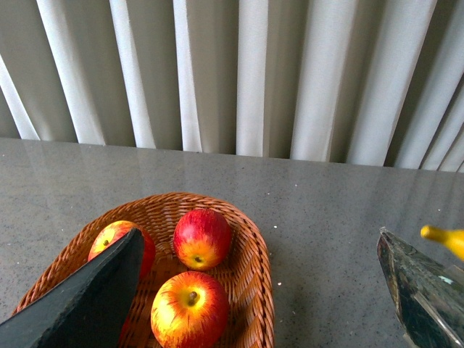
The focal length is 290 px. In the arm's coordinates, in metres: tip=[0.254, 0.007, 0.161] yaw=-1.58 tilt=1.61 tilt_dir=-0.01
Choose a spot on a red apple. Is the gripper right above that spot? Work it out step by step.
Red apple: pixel (191, 304)
Where the gripper would land: below the image
Gap right in the image ≈ -0.040 m
Gap up in the image ≈ 0.095 m
Image right, in the arm's axes = (cos(yaw), sin(yaw)) = (cos(-1.58), sin(-1.58)) = (-0.009, -1.000)
Image up, in the arm's axes = (-sin(yaw), cos(yaw)) = (1.000, -0.009)
Move = gap right × image right + gap up × image up = -0.040 × (-0.009, -1.000) + 0.095 × (1.000, -0.009) = (0.095, 0.039) m
Goal = tip + move = (0.254, 0.007) + (0.095, 0.039) = (0.349, 0.046) m
Length of the move = √(0.095² + 0.039²) = 0.103 m
Lined up (within 0.02 m)? 0.103 ≥ 0.02, so no
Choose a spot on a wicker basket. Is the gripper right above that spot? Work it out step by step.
Wicker basket: pixel (243, 273)
Where the gripper would land: below the image
Gap right in the image ≈ 0.011 m
Gap up in the image ≈ 0.166 m
Image right, in the arm's axes = (cos(yaw), sin(yaw)) = (cos(-1.58), sin(-1.58)) = (-0.009, -1.000)
Image up, in the arm's axes = (-sin(yaw), cos(yaw)) = (1.000, -0.009)
Move = gap right × image right + gap up × image up = 0.011 × (-0.009, -1.000) + 0.166 × (1.000, -0.009) = (0.166, -0.012) m
Goal = tip + move = (0.254, 0.007) + (0.166, -0.012) = (0.420, -0.005) m
Length of the move = √(0.166² + (-0.012)²) = 0.166 m
Lined up (within 0.02 m)? 0.166 ≥ 0.02, so no
